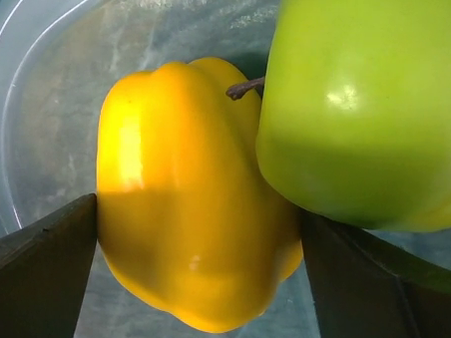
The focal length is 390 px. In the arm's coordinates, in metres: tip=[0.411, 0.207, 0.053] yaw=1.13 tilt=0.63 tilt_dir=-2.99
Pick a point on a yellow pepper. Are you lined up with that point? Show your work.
Yellow pepper: at (199, 238)
Going straight down, the gripper lands at: (198, 206)
Offset right in the picture ≈ 0.015 m
Offset up in the picture ≈ 0.008 m, ignoring height (the point only appears below the landing spot because of the viewpoint)
Picture right, in the arm's axes = (cos(yaw), sin(yaw)) = (cos(1.13), sin(1.13)) = (0.427, 0.904)
Picture up, in the arm's axes = (-sin(yaw), cos(yaw)) = (-0.904, 0.427)
Move = offset right × picture right + offset up × picture up = 0.015 × (0.427, 0.904) + 0.008 × (-0.904, 0.427) = (-0.001, 0.017) m
Target = tip + move = (0.411, 0.207) + (-0.001, 0.017) = (0.410, 0.224) m
Length of the move = √((-0.001)² + 0.017²) = 0.017 m
Lined up (within 0.02 m)? 0.017 < 0.02, so yes
